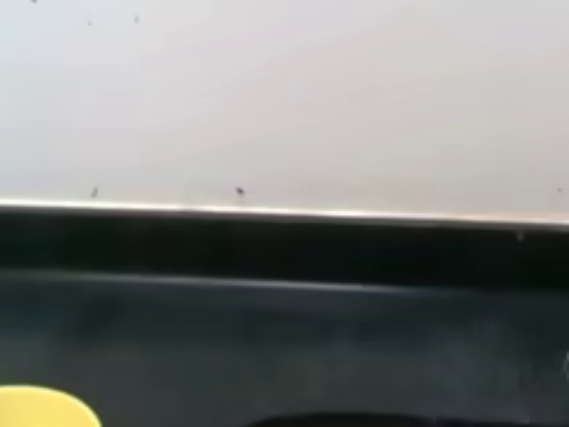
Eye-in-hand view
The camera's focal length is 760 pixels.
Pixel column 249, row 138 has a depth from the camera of 49.3 centimetres.
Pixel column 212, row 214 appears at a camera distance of 49.9 centimetres.
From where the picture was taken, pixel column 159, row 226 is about 50.1 centimetres away.
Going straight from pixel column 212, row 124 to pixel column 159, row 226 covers 7.5 centimetres.
